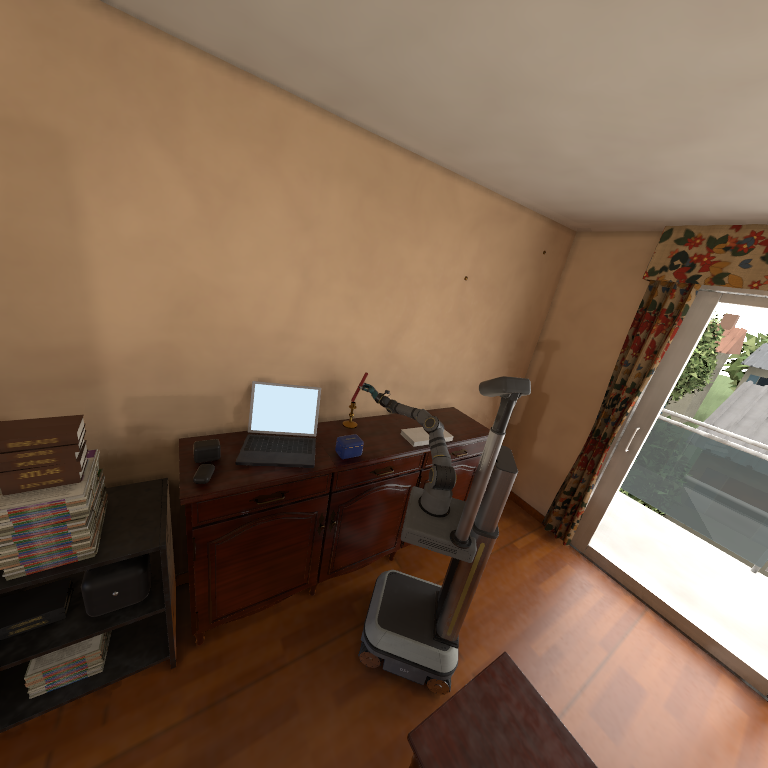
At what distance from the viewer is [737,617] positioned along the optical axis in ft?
7.29

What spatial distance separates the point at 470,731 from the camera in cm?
107.8

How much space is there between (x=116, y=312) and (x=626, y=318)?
296.8 centimetres

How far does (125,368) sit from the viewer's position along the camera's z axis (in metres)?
1.24

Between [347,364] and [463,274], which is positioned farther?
[463,274]

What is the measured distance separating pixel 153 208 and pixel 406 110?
100.6 centimetres

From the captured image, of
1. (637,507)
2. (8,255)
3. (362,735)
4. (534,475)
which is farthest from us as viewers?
(637,507)

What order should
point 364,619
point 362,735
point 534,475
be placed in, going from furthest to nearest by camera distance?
1. point 534,475
2. point 364,619
3. point 362,735

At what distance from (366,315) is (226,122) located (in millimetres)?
967

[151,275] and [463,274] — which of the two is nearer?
[151,275]

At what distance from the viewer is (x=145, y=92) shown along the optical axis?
0.99 metres

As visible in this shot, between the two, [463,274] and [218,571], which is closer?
[218,571]

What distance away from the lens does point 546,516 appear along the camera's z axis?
2.70 metres

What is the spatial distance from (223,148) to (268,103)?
0.25 metres

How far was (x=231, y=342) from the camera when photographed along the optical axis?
4.647 ft

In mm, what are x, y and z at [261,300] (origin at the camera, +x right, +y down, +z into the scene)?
(-569, -388, 1416)

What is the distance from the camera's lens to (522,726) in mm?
1115

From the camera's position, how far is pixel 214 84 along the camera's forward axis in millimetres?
1071

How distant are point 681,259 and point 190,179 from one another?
260.6cm

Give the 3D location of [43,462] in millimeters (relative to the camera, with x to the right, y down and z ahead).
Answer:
(-1067, 246, 956)

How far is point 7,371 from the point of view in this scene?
1.07 metres

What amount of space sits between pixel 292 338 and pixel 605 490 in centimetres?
256.5

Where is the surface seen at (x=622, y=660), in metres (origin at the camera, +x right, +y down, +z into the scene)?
(1.407, 1.631, 1.799)
